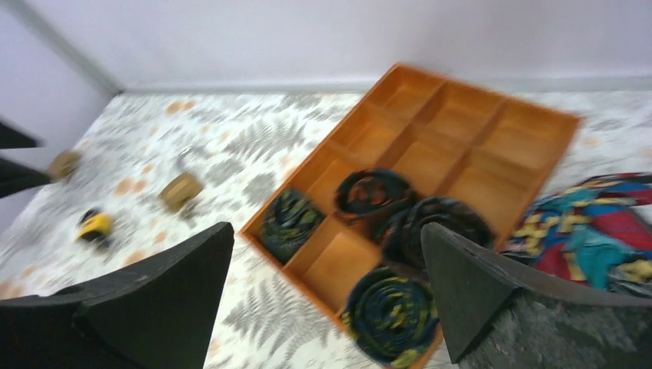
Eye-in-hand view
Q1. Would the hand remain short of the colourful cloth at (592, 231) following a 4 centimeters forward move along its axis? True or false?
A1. true

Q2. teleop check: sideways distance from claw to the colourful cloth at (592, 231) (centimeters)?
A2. right 24.0 centimeters

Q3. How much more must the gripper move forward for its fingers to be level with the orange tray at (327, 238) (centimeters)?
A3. 13.9 centimeters

